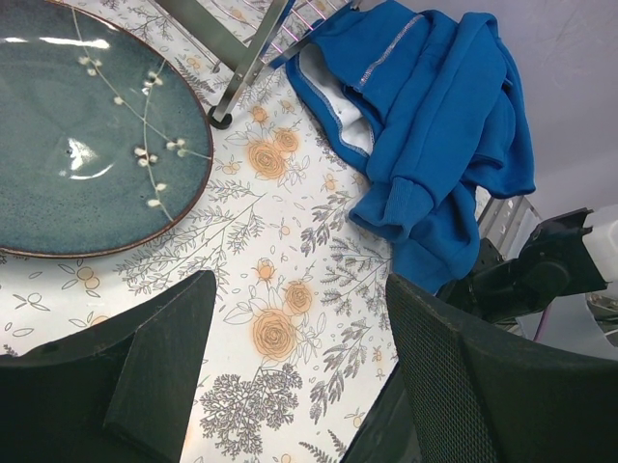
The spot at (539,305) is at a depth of thirty-nine centimetres.
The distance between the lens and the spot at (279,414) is twenty-eight centimetres.
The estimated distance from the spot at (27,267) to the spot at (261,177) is twenty centimetres.
